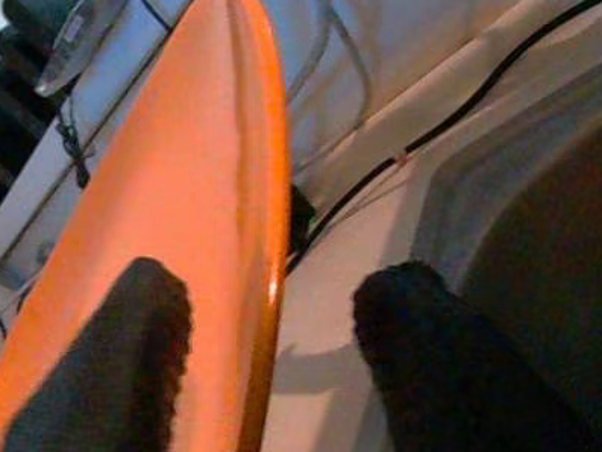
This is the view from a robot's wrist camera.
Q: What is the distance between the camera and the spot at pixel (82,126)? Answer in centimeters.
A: roughly 54.5 centimeters
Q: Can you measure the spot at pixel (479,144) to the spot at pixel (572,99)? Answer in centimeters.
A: roughly 5.9 centimeters
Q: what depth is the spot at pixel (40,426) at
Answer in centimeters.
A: roughly 6.4 centimeters
